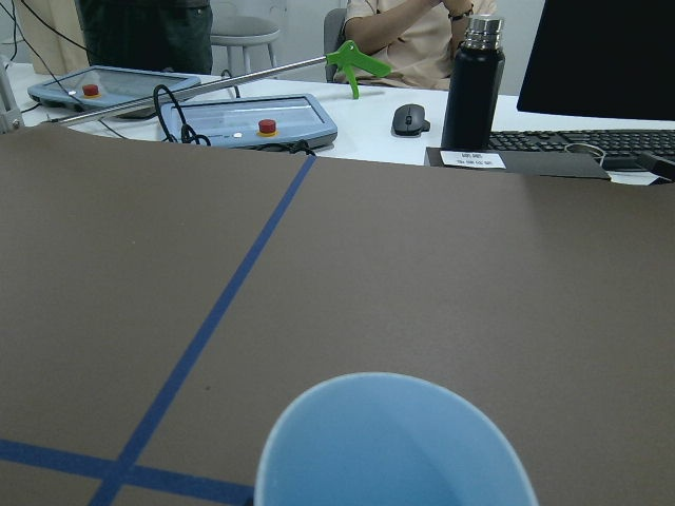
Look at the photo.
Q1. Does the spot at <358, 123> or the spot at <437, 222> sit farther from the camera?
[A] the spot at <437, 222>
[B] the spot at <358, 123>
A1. B

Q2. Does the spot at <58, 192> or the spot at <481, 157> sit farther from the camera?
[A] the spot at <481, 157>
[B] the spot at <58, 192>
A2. A

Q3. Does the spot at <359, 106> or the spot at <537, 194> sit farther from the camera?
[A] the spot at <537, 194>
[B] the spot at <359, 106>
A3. B

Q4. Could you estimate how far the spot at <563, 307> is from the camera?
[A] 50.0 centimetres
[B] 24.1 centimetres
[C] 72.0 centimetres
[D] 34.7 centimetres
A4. D

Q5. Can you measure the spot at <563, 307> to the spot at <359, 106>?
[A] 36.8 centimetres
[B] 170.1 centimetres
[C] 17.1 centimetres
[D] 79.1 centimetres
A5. D

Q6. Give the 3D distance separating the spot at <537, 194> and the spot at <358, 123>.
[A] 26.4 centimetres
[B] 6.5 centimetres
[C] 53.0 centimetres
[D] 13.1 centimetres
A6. C

